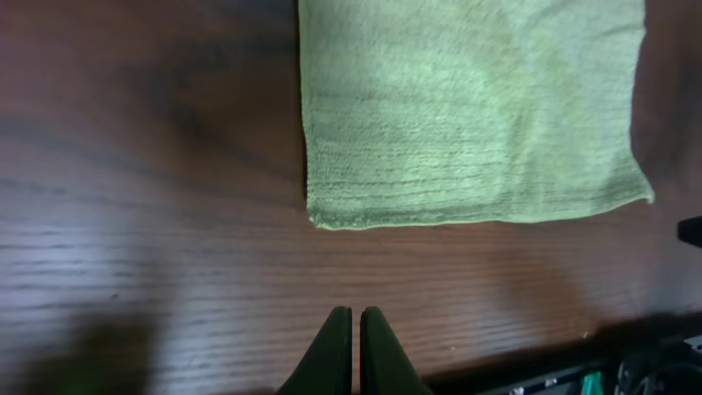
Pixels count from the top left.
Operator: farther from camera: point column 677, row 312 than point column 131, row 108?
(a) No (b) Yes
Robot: b
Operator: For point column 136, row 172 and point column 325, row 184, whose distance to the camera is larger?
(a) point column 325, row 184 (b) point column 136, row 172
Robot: a
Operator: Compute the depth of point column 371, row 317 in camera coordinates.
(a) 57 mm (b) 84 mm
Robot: b
